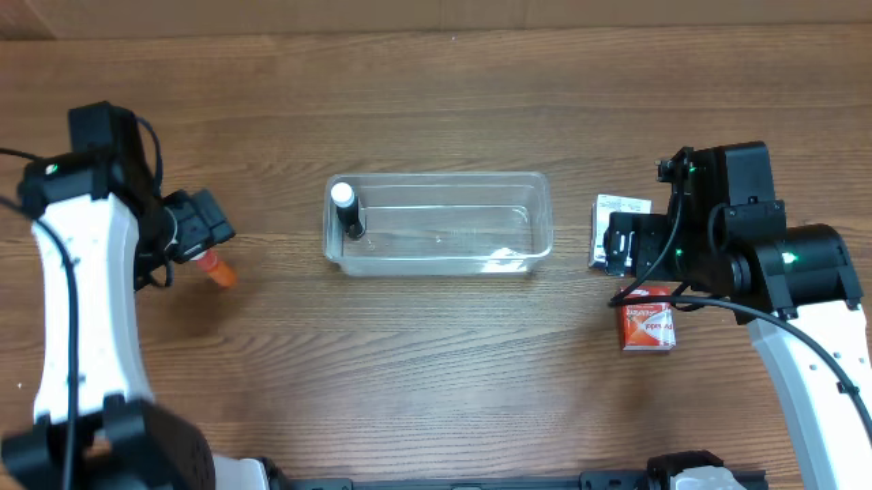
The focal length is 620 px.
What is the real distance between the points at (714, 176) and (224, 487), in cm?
51.3
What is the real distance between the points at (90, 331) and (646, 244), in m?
0.49
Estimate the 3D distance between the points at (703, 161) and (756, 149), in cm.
4.1
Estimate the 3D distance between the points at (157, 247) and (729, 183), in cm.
53.9
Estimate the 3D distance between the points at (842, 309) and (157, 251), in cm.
61.0
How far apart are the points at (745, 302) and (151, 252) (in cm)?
55.4
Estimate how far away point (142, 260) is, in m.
0.67
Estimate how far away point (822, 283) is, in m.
0.44
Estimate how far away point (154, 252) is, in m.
0.64
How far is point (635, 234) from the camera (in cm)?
62.7
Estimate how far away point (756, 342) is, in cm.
46.4
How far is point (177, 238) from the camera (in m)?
0.66
